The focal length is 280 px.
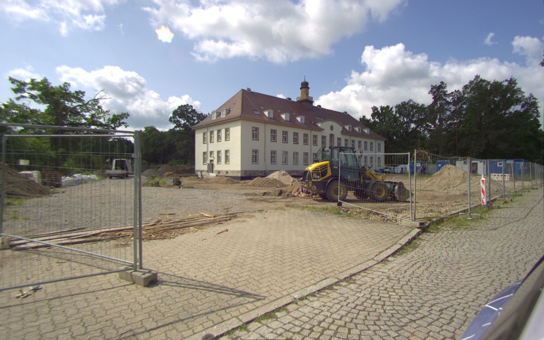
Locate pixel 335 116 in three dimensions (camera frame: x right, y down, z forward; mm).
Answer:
(17306, -12426, 72493)

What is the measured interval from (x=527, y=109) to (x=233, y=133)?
69.0 meters

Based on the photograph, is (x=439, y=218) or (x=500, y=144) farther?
(x=500, y=144)

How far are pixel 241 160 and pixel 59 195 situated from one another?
32.3 metres

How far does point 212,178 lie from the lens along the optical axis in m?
41.4

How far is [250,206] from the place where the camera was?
10360mm

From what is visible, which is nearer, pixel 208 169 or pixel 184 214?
pixel 184 214

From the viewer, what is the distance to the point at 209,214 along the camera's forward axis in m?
8.64

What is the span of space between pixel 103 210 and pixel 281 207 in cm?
605

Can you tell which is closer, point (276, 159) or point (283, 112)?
point (276, 159)

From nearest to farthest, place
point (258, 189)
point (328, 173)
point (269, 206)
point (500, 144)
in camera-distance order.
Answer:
point (269, 206), point (328, 173), point (258, 189), point (500, 144)

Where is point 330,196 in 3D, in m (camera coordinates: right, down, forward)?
(2.79, 1.29, 12.72)

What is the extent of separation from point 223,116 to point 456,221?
46.1 meters

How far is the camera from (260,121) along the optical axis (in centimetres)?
4874

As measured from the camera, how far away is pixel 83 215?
344 inches

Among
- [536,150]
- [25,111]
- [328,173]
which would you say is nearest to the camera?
[328,173]

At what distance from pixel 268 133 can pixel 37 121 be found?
39.2 metres

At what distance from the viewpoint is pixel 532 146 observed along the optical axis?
7494cm

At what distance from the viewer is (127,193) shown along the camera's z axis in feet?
50.3

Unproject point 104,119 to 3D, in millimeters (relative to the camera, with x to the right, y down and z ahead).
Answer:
(-33584, -9216, 57510)

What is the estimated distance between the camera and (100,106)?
1928 inches

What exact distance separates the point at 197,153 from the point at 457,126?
64.5m

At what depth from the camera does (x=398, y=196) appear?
44.6ft
